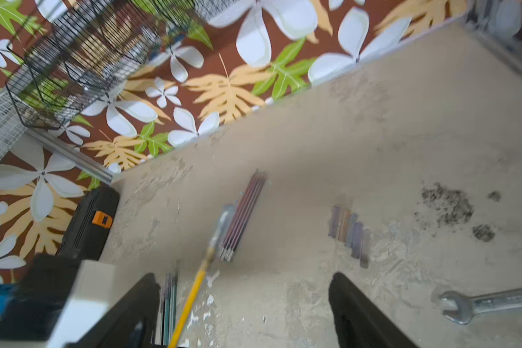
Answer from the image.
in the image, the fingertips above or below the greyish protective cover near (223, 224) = below
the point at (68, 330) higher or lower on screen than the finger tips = lower
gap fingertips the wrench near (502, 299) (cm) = 31
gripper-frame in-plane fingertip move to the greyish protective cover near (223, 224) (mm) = 44 left and 239 down
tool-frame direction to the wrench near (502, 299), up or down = down
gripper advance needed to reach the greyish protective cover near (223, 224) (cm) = 31
